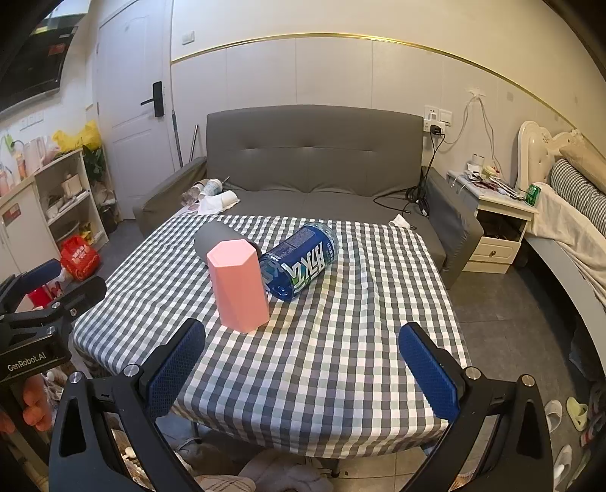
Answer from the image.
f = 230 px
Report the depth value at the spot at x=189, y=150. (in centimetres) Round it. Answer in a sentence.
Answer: In camera coordinates, the spot at x=189, y=150 has a depth of 126 centimetres.
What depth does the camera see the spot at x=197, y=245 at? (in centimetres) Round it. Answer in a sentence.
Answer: In this image, the depth of the spot at x=197, y=245 is roughly 33 centimetres.
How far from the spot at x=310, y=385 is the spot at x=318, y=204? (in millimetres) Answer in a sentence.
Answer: The spot at x=310, y=385 lies at a distance from the spot at x=318, y=204 of about 891 millimetres.
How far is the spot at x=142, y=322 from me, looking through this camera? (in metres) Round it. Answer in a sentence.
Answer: Looking through the camera, the spot at x=142, y=322 is about 0.26 metres away.
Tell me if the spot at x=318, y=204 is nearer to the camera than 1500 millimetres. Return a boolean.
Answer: True
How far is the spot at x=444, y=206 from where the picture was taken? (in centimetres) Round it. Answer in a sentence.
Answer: The z-distance from the camera to the spot at x=444, y=206 is 81 centimetres.
